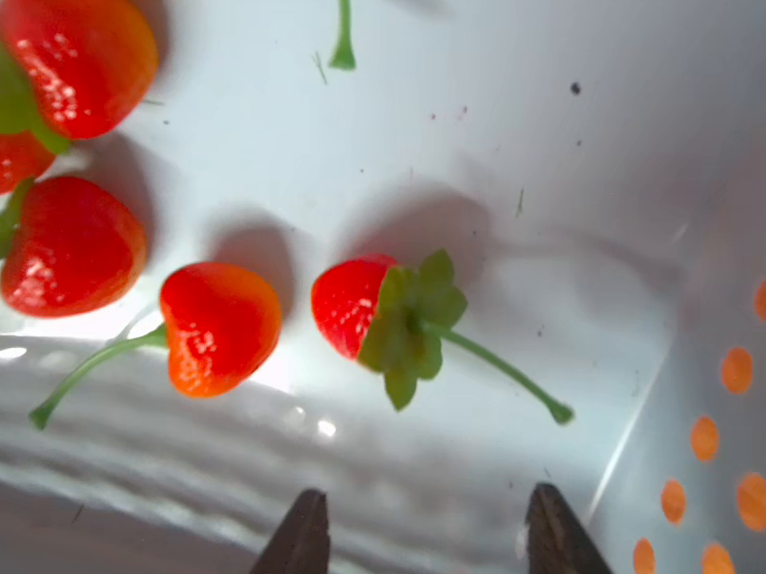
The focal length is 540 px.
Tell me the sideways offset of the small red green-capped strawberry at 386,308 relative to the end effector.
left: 1.0 centimetres
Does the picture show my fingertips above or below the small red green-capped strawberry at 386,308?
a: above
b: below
b
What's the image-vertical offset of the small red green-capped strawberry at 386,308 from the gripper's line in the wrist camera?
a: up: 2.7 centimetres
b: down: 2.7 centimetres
a
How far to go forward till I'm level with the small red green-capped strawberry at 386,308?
2.2 centimetres
